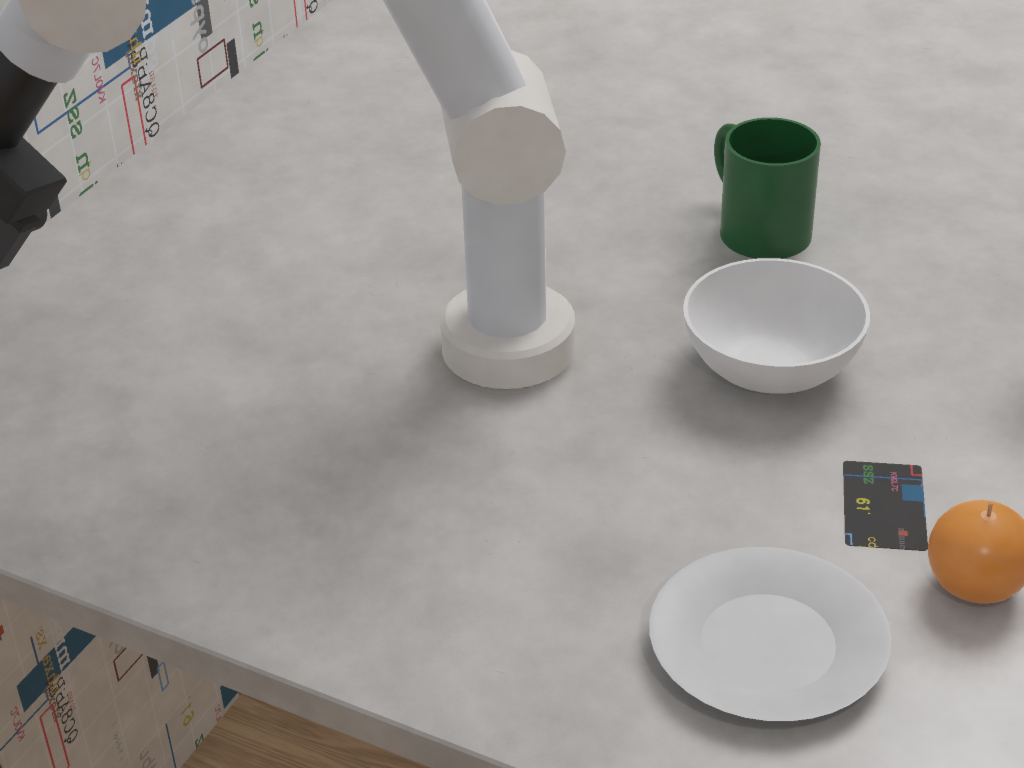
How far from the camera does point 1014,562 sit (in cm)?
109.0

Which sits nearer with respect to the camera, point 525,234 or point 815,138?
point 525,234

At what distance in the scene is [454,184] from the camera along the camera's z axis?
60.63 inches

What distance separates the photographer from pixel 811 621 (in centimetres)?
111.2

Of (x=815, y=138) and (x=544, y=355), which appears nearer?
(x=544, y=355)

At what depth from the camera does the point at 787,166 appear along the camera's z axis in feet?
4.539

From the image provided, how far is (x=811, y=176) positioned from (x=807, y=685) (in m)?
0.484

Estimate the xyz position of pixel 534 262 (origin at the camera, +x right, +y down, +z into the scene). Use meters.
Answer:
(0.016, -0.087, 1.273)

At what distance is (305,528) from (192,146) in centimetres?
53.3

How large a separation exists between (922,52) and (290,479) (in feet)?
2.694

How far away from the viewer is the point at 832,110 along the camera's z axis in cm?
162.5

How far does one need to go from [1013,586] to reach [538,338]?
39.0 cm

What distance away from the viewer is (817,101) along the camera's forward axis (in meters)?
1.639

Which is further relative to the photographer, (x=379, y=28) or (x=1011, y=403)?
(x=379, y=28)

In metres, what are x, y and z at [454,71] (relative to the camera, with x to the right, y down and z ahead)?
(-0.038, -0.205, 1.165)

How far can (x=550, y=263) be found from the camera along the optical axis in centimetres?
144.1

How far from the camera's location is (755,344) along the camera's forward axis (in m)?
1.341
